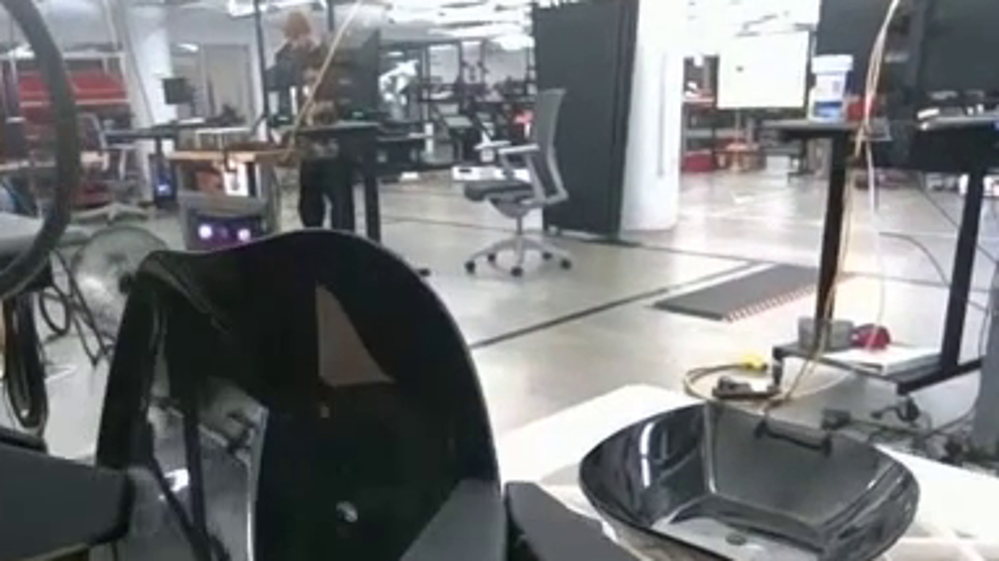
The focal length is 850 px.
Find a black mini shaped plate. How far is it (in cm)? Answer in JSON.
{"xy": [765, 504], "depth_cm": 25.2}
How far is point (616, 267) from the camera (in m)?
4.962
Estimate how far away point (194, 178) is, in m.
4.681
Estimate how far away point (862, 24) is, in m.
2.803
